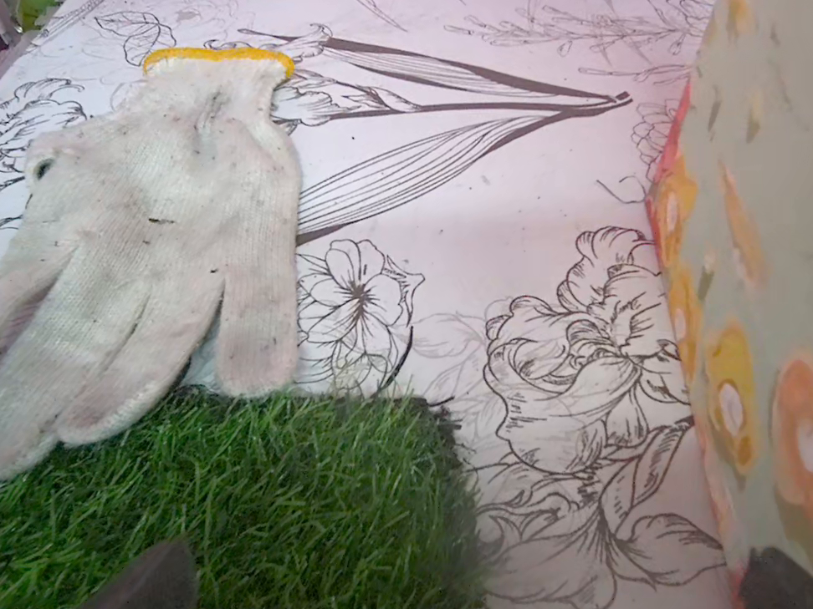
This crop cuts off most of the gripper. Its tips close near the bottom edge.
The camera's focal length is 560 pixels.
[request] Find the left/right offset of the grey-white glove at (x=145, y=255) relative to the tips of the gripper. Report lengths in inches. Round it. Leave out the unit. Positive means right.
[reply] -5
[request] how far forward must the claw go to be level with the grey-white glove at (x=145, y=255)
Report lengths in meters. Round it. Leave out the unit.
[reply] 0.13
